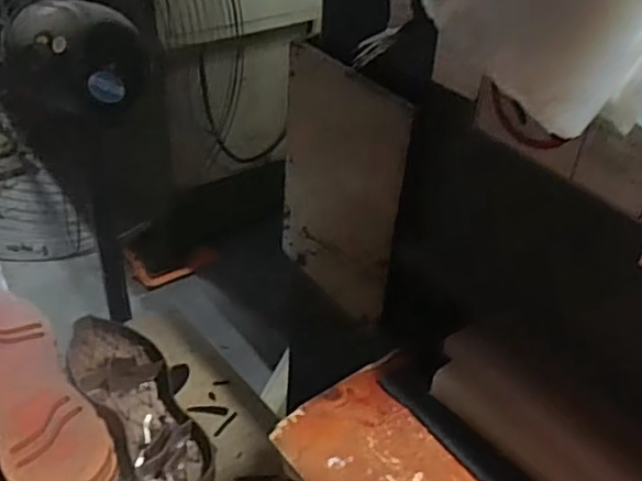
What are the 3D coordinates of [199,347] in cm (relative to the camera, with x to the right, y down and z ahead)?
(-16.3, 14.3, 90.9)

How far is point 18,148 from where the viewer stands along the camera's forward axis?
103.89 inches

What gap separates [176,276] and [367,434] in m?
1.58

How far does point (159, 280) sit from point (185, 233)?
16.8cm

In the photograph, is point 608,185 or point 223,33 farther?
point 223,33

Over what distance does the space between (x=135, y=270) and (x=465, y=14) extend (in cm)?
176.7

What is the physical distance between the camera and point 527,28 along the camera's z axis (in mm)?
405

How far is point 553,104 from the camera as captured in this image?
408 millimetres

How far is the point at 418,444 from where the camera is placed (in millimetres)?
574

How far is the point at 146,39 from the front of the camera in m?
1.66

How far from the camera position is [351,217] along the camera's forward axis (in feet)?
2.27

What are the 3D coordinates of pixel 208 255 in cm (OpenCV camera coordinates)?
(-35.9, 4.9, 216.2)

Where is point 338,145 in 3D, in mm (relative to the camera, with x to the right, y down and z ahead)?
(17, -93, 671)

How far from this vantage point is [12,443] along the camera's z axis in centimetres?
60.6

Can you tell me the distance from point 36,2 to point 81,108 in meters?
0.16

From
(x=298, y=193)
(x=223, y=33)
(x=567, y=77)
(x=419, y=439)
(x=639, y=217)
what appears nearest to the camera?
(x=567, y=77)

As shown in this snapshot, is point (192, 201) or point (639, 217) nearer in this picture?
point (639, 217)

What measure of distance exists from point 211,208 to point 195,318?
35.1cm

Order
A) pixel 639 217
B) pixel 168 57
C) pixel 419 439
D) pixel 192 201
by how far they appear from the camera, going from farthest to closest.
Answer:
pixel 192 201
pixel 168 57
pixel 419 439
pixel 639 217

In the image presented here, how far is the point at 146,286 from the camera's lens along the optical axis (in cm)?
203.4

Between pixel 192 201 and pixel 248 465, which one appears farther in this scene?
pixel 192 201

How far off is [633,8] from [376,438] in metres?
0.38

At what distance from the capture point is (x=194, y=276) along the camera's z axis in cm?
206.4
